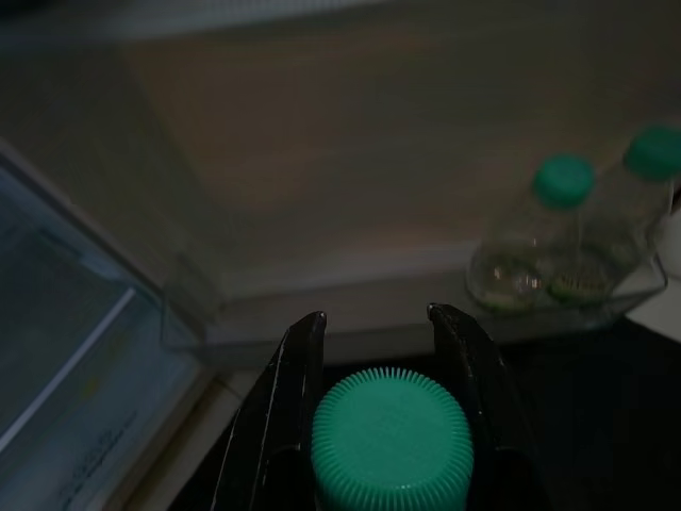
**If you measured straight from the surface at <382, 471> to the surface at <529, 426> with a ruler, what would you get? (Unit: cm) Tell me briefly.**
Just about 2.5 centimetres.

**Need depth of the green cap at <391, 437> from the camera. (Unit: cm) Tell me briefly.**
I'd say 7.2 centimetres.

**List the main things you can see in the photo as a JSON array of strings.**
["black gripper fingers", "green bottle caps", "clear bottles", "clear door shelf", "open fridge", "floor"]

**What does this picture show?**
A dim view from a gripper whose black fingers are around a green ridged cap, with an open fridge and its door shelf behind.

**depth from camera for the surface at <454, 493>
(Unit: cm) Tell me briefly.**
6.8 centimetres.

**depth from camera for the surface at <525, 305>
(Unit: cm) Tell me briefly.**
It's 28.9 centimetres away.

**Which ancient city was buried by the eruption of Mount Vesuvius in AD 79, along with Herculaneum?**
Pompeii

